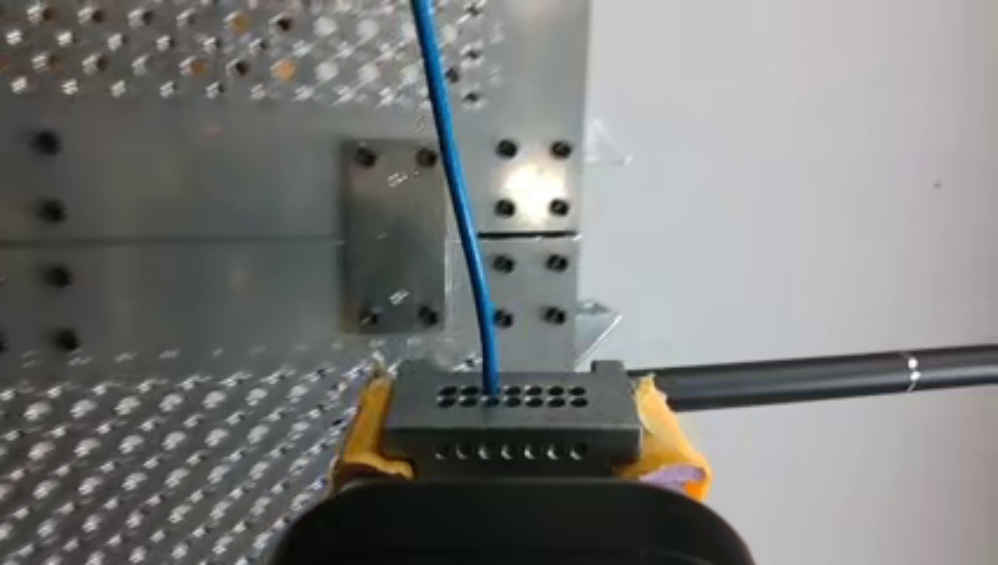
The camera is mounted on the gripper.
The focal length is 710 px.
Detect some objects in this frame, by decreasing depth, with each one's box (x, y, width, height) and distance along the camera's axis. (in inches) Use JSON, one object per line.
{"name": "black pole", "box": [631, 346, 367, 66], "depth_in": 18.3}
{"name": "perforated metal panel", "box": [0, 0, 588, 565], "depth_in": 13.8}

